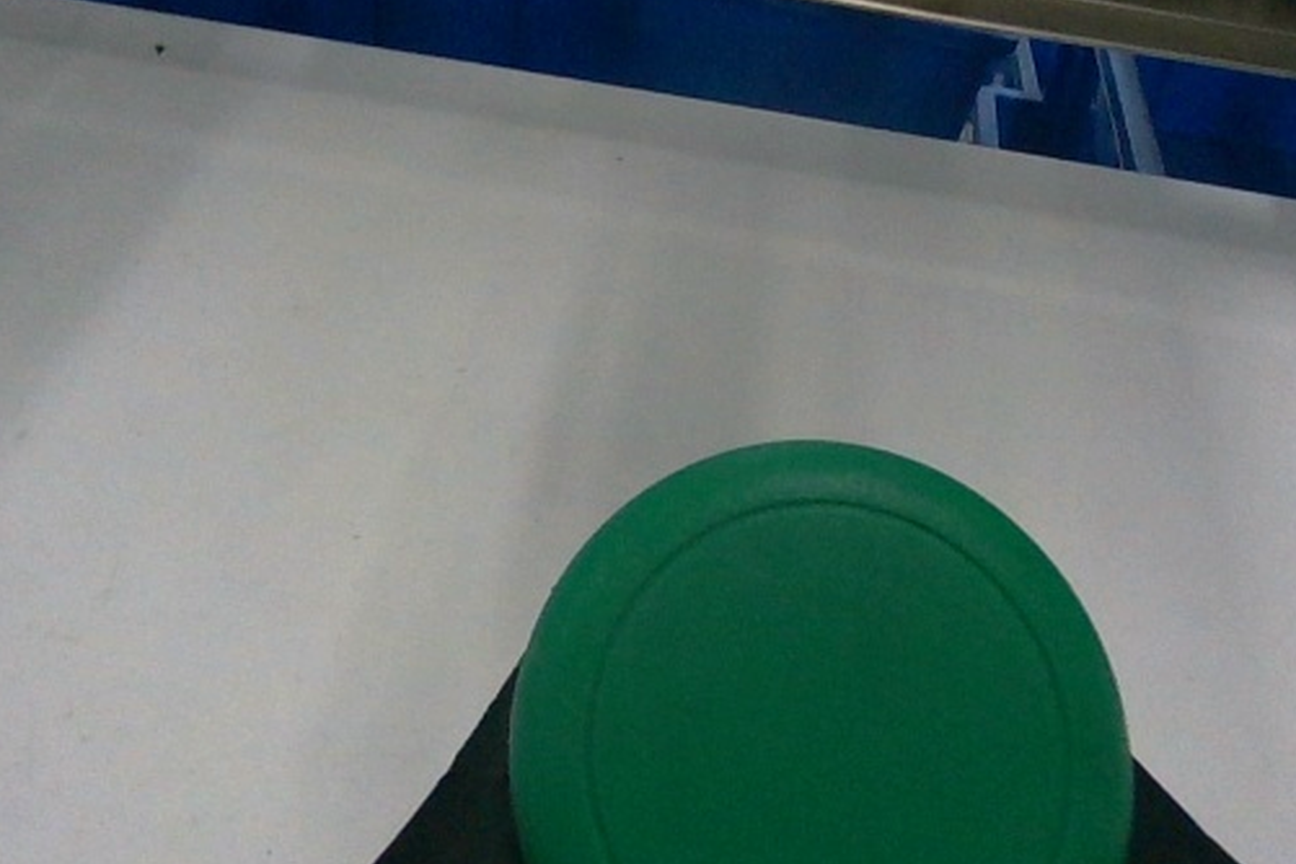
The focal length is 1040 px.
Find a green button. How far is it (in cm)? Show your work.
Position in the image: (823, 715)
Edges: (516, 699), (1118, 699)
Span in the image = 1118 - 516 = 602 px
Real span ≈ 3.8 cm
Depth = focal length × real span / span in the image = 1040 × 3.8 / 602 = 6.6 cm
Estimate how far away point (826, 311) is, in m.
0.369
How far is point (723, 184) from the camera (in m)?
0.406
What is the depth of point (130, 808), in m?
0.248
